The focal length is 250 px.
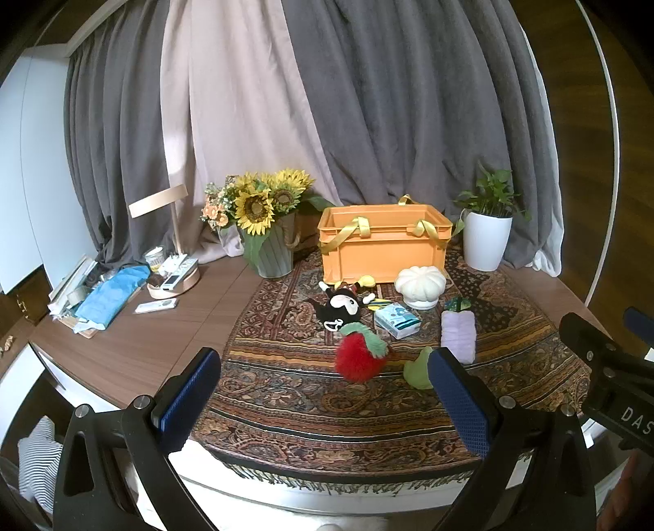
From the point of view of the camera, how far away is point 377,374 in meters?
0.353

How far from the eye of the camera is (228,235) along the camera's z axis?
2.619 feet

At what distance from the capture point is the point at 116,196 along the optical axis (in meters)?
0.684

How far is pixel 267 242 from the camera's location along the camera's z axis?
23.27 inches

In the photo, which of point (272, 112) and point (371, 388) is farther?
point (272, 112)

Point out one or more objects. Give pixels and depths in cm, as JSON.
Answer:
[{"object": "red fuzzy apple", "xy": [356, 360], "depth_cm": 32.6}, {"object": "blue cloth", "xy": [113, 294], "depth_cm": 60.5}, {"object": "white remote", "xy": [156, 305], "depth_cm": 57.4}, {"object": "white plant pot", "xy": [487, 241], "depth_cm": 53.2}, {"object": "purple fuzzy roll", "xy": [458, 335], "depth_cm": 33.2}, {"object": "orange box", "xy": [384, 245], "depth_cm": 53.0}]

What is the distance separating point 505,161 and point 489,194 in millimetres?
143

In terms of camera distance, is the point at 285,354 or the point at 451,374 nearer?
the point at 451,374

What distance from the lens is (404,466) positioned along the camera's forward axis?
0.727 ft

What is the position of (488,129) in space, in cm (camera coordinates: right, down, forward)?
(43.2, -39.0, 46.8)

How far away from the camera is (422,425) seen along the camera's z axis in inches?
10.45

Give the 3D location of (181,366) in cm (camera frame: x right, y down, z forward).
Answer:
(-26.6, 16.6, 39.3)

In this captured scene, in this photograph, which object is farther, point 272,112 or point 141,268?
point 141,268

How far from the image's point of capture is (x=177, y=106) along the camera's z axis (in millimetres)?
550

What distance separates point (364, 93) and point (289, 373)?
678 millimetres

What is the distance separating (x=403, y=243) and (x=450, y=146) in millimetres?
379

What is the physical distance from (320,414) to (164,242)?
844 millimetres

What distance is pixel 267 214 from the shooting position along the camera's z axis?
0.497m
